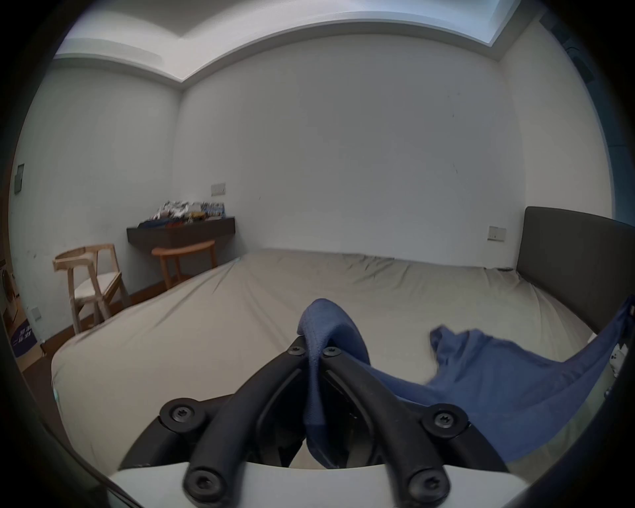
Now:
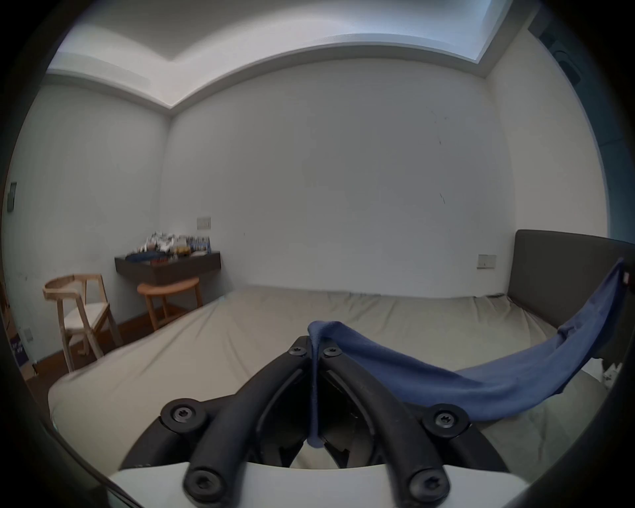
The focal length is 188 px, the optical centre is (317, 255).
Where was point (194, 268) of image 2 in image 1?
[209, 232]
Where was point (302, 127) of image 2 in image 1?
[319, 96]
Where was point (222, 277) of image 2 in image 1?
[237, 241]
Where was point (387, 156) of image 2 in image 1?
[402, 125]
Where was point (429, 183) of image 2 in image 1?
[442, 152]
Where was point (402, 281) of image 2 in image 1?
[415, 246]
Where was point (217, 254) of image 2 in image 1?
[232, 219]
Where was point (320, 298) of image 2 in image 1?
[335, 258]
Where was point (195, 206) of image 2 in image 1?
[210, 174]
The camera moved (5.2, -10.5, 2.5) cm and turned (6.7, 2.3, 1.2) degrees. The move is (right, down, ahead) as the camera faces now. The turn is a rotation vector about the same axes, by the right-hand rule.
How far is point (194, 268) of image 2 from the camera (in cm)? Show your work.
Same point in image 1: (209, 232)
Lens distortion: too large to triangulate
Depth by eye ≈ 115.9 cm
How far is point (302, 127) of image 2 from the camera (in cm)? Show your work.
Same point in image 1: (319, 96)
Lens distortion: too large to triangulate
Depth by eye ≈ 112.8 cm
